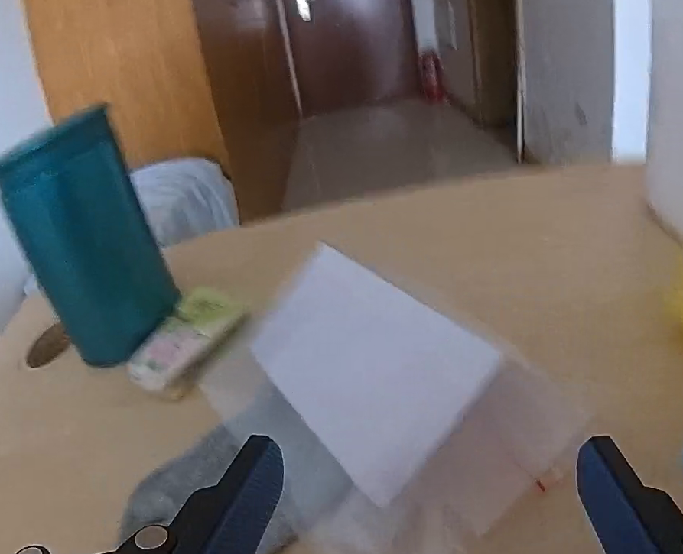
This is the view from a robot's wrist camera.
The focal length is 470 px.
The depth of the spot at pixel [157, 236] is 1085 mm.
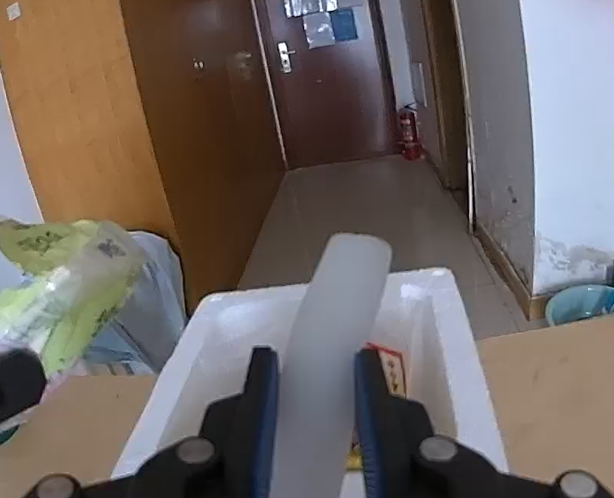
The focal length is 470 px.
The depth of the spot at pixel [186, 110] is 1889 mm.
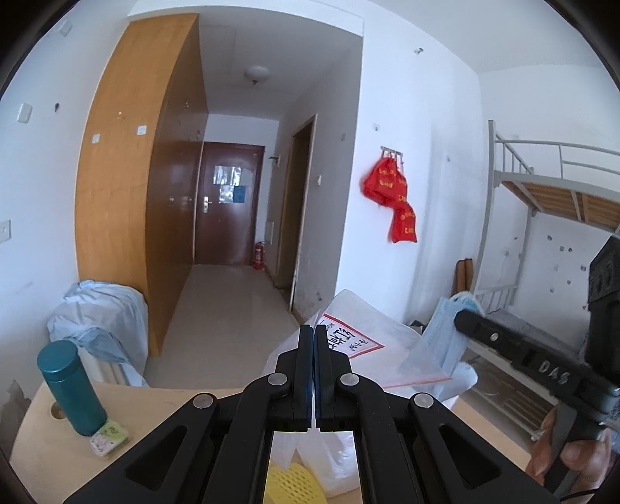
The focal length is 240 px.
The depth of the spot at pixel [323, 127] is 1817 mm.
